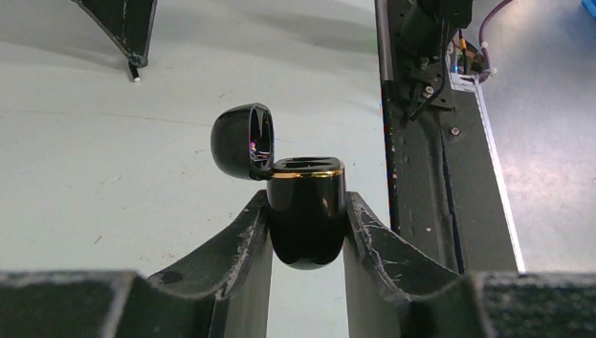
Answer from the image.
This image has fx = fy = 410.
Q: what is the distance from camera to the spot at (430,153) minus the distance to the spot at (383,290)
Report lengths in cm. Just the number.
A: 36.7
Q: Tell me the distance from the viewpoint to the spot at (191,59). Report lengths in cm. Just the number.
A: 43.4
Q: The spot at (226,49) and the spot at (569,5): which one is nearer to the camera?
A: spot at (226,49)
Q: distance camera the spot at (496,39)
Report lengths in cm. Just the number.
A: 56.6
Q: What is the distance between the camera and the spot at (277,194) in cm? Just the number.
A: 11.1
Q: What's the as-the-crow-flies distance from the spot at (383,290) to the spot at (569,5) in cm? Just the number.
A: 80.8
